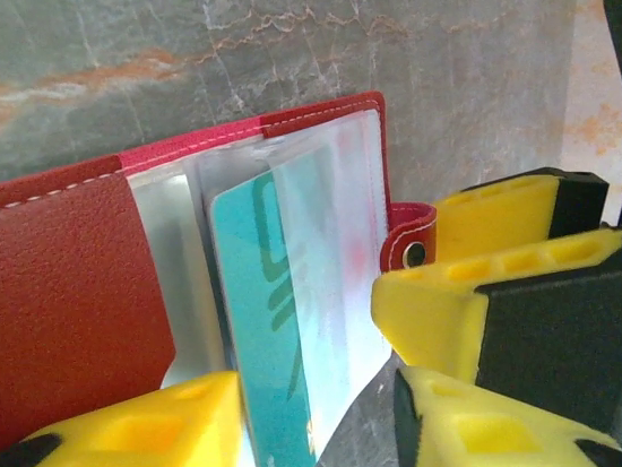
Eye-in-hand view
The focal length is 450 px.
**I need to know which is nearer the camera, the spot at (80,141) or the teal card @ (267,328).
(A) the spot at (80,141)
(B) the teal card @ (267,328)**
(A)

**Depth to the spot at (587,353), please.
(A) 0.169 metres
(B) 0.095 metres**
(B)

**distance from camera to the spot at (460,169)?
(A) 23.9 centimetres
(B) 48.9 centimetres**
(A)

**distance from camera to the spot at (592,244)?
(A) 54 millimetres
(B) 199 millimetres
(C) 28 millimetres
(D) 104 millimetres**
(D)

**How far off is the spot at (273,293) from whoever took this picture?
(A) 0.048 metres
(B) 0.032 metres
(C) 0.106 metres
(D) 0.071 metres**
(C)

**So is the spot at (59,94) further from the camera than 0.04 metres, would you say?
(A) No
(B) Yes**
(B)

